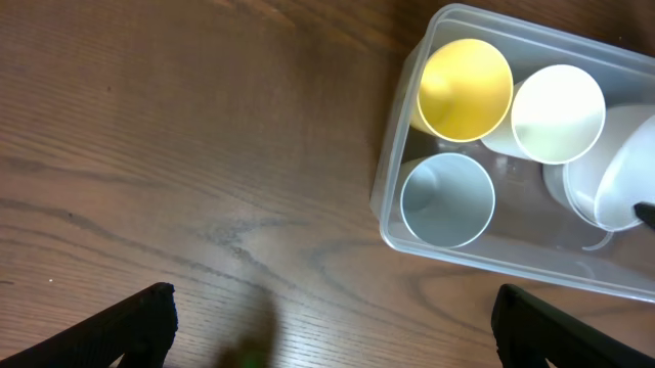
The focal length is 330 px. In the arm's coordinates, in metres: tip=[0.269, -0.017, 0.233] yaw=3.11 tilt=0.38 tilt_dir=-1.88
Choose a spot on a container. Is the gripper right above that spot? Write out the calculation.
Container: pixel (539, 244)
Where the gripper would land: (302, 195)
Gap right in the picture ≈ 0.261 m
Gap up in the picture ≈ -0.057 m
Picture right, in the arm's axes = (cos(yaw), sin(yaw)) = (cos(3.11), sin(3.11)) = (-1.000, 0.032)
Picture up, in the arm's axes = (-sin(yaw), cos(yaw)) = (-0.032, -1.000)
Move = gap right × picture right + gap up × picture up = 0.261 × (-1.000, 0.032) + (-0.057) × (-0.032, -1.000) = (-0.259, 0.065) m
New position = tip + move = (0.269, -0.017) + (-0.259, 0.065) = (0.010, 0.048) m
Distance to move = √((-0.259)² + 0.065²) = 0.267 m
Lined up (within 0.02 m)? 0.267 ≥ 0.02, so no
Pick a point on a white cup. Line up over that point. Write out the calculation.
White cup: pixel (547, 133)
Where the gripper would land: (302, 195)
Gap right in the picture ≈ 0.202 m
Gap up in the picture ≈ 0.060 m
Picture right, in the arm's axes = (cos(yaw), sin(yaw)) = (cos(3.11), sin(3.11)) = (-1.000, 0.032)
Picture up, in the arm's axes = (-sin(yaw), cos(yaw)) = (-0.032, -1.000)
Move = gap right × picture right + gap up × picture up = 0.202 × (-1.000, 0.032) + 0.060 × (-0.032, -1.000) = (-0.204, -0.054) m
New position = tip + move = (0.269, -0.017) + (-0.204, -0.054) = (0.065, -0.071) m
Distance to move = √((-0.204)² + (-0.054)²) = 0.211 m
Already lined up (within 0.02 m)? 0.211 ≥ 0.02, so no
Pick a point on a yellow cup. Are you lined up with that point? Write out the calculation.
Yellow cup: pixel (467, 83)
Where the gripper would land: (302, 195)
Gap right in the picture ≈ 0.144 m
Gap up in the picture ≈ 0.106 m
Picture right, in the arm's axes = (cos(yaw), sin(yaw)) = (cos(3.11), sin(3.11)) = (-1.000, 0.032)
Picture up, in the arm's axes = (-sin(yaw), cos(yaw)) = (-0.032, -1.000)
Move = gap right × picture right + gap up × picture up = 0.144 × (-1.000, 0.032) + 0.106 × (-0.032, -1.000) = (-0.147, -0.101) m
New position = tip + move = (0.269, -0.017) + (-0.147, -0.101) = (0.122, -0.118) m
Distance to move = √((-0.147)² + (-0.101)²) = 0.178 m
Lined up (within 0.02 m)? 0.178 ≥ 0.02, so no
